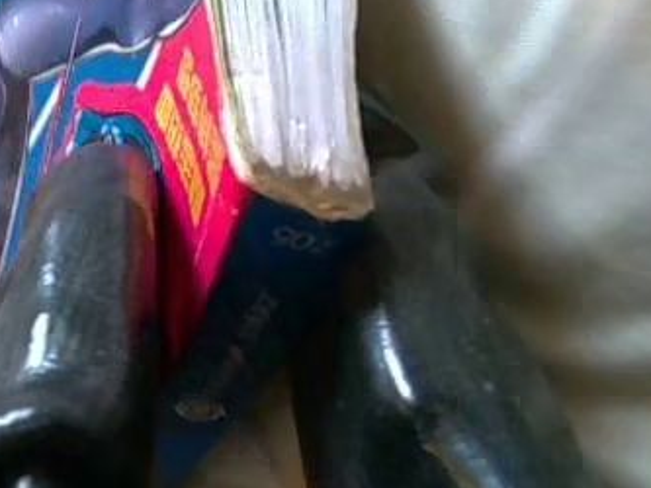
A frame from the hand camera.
1. distance camera point (139, 86)
I need it in centimeters. Leave out the unit.
10.2
2. distance camera point (522, 209)
I need it in centimeters. Leave out the unit.
7.4
3. distance camera point (49, 143)
I need it in centimeters. Leave out the unit.
14.0
4. distance camera point (75, 43)
I need it in centimeters. Leave out the unit.
13.5
5. distance camera point (522, 67)
I need it in centimeters. Leave out the unit.
7.5
6. distance camera point (184, 272)
I need it in centimeters. Leave out the unit.
7.2
